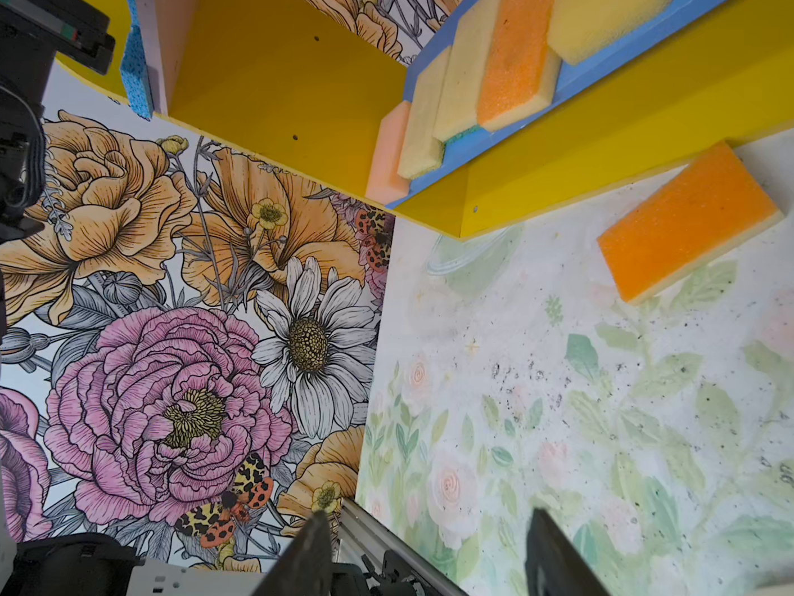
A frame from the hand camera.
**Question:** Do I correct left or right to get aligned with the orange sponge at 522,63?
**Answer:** right

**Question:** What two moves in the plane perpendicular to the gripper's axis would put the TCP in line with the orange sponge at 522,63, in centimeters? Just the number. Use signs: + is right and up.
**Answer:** 7.4, 11.7

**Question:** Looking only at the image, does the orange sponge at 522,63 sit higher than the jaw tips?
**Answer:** yes

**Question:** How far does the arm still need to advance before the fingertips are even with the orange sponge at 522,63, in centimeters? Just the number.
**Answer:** 26.3

